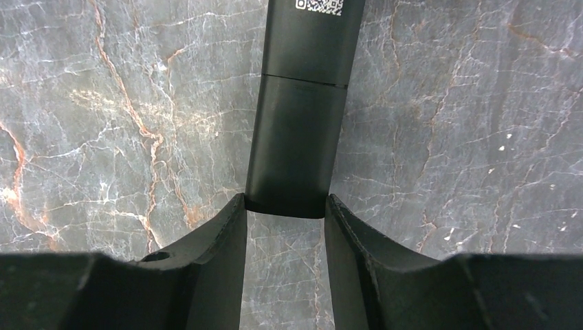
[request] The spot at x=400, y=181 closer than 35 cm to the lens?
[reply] Yes
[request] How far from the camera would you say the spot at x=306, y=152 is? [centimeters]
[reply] Approx. 13.6 cm
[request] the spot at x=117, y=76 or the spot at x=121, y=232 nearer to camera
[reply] The spot at x=117, y=76
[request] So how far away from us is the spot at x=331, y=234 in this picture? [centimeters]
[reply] Approx. 11.4 cm
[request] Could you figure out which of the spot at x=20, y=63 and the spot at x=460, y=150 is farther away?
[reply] The spot at x=460, y=150
